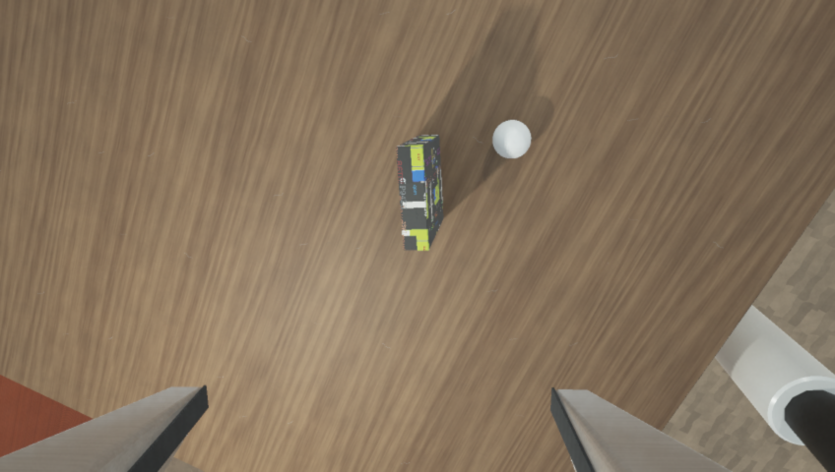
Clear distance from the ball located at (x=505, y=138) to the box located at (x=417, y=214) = 2.3 inches
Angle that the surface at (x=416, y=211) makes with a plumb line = 90 degrees
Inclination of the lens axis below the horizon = 71 degrees
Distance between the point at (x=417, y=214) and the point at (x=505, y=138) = 5.1 inches
